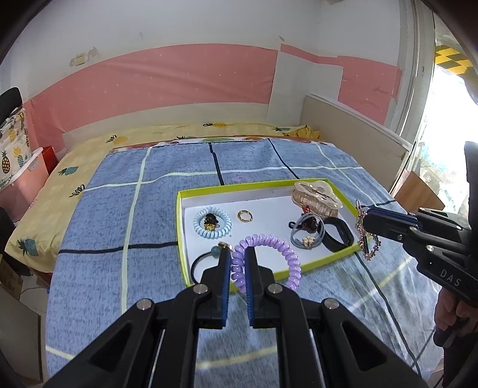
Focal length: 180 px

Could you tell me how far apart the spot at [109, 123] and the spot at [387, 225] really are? About 155.0 centimeters.
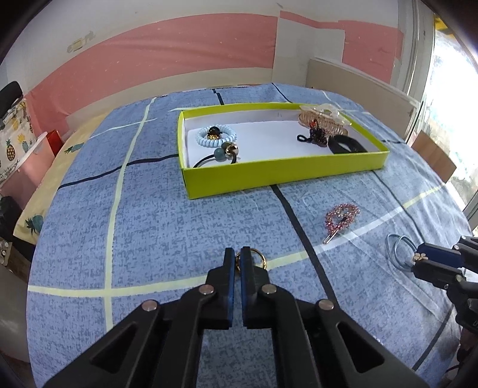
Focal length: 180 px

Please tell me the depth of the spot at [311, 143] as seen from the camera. The depth is 23.5 centimeters.
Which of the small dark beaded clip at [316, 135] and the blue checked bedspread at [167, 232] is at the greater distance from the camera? The farther one is the small dark beaded clip.
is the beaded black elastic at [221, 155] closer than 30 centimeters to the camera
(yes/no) yes
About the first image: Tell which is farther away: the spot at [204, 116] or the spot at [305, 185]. The spot at [204, 116] is further.
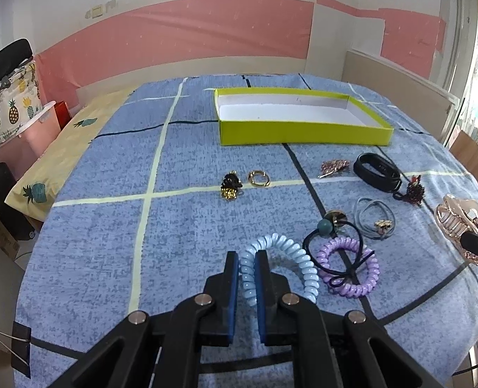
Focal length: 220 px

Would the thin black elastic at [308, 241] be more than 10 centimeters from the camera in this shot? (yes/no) yes
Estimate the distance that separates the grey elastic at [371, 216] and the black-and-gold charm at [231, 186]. That's roughly 14.1 centimeters.
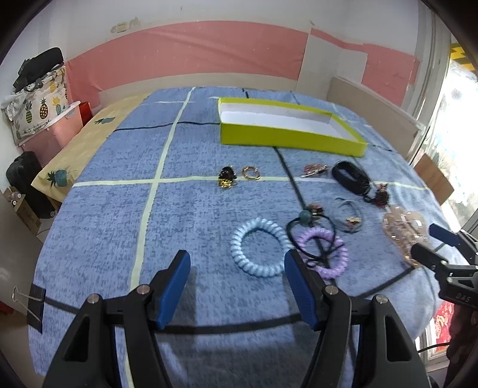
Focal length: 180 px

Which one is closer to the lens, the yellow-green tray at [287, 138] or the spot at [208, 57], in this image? The yellow-green tray at [287, 138] is closer.
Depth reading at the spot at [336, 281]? Somewhere near 13.2 centimeters.
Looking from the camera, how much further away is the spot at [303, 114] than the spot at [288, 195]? About 17.2 centimeters.
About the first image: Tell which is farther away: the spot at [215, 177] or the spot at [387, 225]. Probably the spot at [215, 177].
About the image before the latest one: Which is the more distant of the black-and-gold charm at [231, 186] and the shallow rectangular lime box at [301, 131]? That's the shallow rectangular lime box.
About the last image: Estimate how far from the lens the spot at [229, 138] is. About 25.1 centimeters.
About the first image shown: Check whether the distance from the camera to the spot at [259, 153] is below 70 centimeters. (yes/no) yes
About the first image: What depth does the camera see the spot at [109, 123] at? Estimated at 103.5 centimeters.
